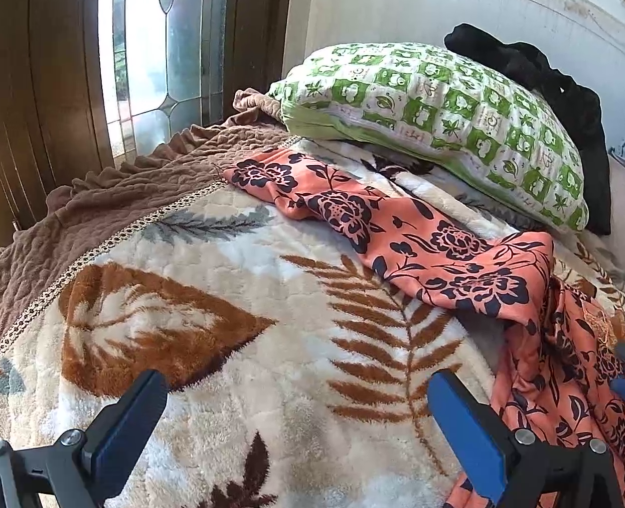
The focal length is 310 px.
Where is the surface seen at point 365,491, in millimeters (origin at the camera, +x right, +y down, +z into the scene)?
(29, 119, 120)

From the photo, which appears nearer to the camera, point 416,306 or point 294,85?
point 416,306

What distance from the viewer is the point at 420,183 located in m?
0.362

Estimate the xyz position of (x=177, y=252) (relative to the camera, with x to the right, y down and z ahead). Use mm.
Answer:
(-110, -3, 234)

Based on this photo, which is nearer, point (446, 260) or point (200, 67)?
point (446, 260)

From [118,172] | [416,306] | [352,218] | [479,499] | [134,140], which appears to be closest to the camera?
[479,499]

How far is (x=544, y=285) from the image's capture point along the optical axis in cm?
19.2

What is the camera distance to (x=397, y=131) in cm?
36.9

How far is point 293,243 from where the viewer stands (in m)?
0.272

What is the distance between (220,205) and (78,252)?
0.146 metres

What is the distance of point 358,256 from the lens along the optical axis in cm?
25.8

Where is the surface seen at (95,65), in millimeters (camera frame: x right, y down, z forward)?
(-440, -413, 434)

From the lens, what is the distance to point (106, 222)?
24.3 cm

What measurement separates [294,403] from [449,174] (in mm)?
387

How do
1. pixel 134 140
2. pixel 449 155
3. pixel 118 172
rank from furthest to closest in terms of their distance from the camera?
pixel 134 140 → pixel 449 155 → pixel 118 172

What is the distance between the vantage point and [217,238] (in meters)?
0.257

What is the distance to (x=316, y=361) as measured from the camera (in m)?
0.181

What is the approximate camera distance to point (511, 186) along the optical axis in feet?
1.147

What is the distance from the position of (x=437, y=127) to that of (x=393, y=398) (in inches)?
13.17

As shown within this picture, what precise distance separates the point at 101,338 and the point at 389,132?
0.383 m

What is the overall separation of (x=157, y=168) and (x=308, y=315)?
0.268 meters

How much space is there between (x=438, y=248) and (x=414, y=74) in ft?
0.789

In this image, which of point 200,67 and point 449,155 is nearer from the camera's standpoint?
point 449,155
